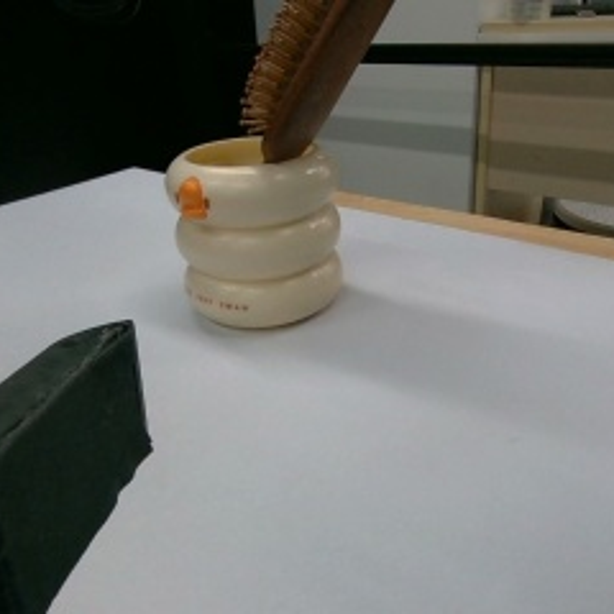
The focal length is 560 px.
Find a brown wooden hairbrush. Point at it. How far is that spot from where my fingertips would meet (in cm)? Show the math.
Where the fingertips would meet: at (393, 338), depth ≈ 11.2 cm
Brown wooden hairbrush: at (321, 34), depth ≈ 26.0 cm
Ahead = object depth - fingertip depth = 26.0 - 11.2 = 14.8 cm
Right of the fingertips ≈ -2.2 cm
Down from the fingertips ≈ -13.4 cm
Straight-line distance = √(ahead² + right² + down²) = √(14.8² + (-2.2)² + (-13.4)²) = 20.1 cm
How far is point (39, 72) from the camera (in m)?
1.354
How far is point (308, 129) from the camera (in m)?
0.298
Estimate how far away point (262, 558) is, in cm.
19.8
